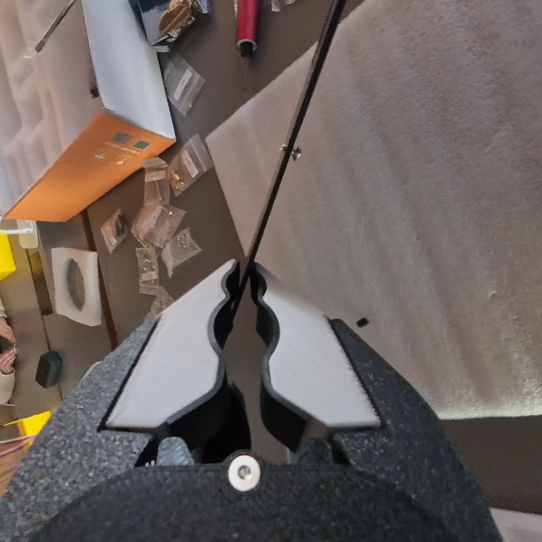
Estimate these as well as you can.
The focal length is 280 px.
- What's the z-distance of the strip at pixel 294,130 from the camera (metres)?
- 0.116 m
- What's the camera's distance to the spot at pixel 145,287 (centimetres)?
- 37.2 cm
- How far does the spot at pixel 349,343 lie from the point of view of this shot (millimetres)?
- 87 mm
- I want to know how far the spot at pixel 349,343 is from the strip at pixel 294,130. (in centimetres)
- 8.4 cm
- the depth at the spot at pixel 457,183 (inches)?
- 8.2 in
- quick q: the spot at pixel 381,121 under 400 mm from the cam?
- yes
